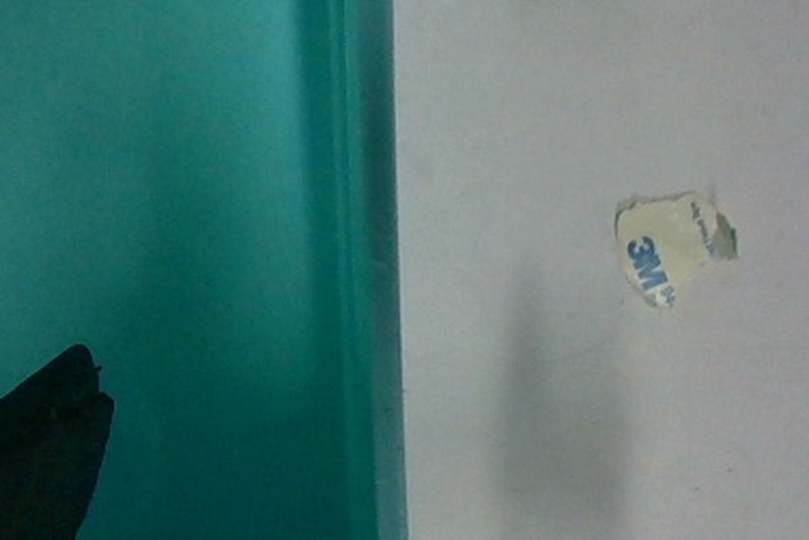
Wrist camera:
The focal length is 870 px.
Q1. What's the sideways correction so the jaws line up with the turquoise bin, in cm? Tell me briefly.
A1. Something like 9.6 cm left.

Q2. If the hand keeps moving straight where it points, how far until the fingertips are level with the turquoise bin, in cm? Tell me briefly.
A2. Approx. 12.0 cm.

